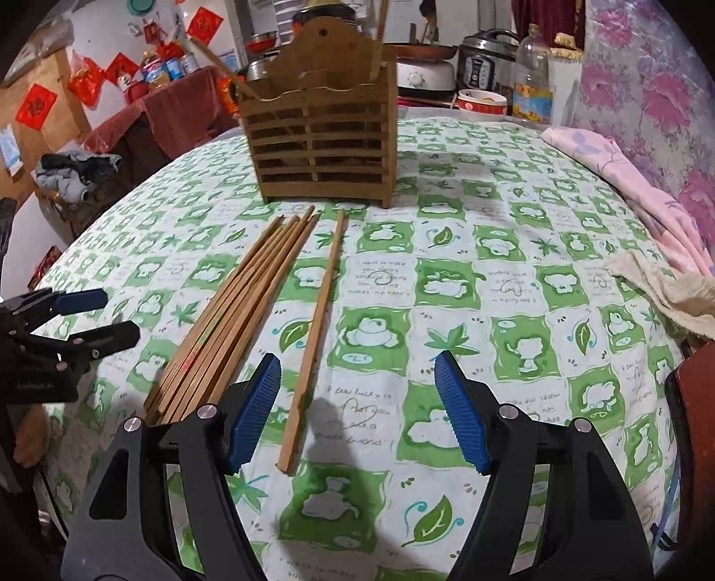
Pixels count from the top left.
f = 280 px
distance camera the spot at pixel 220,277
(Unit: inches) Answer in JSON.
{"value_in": 8.0}

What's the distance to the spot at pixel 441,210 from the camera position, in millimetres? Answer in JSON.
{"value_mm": 237}

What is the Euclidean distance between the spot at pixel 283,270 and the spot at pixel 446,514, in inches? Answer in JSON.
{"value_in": 7.3}

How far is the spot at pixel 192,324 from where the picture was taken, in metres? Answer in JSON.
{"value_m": 0.170}

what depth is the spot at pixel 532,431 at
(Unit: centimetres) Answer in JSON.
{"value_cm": 6.0}

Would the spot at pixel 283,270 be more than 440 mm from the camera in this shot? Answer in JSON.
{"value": false}

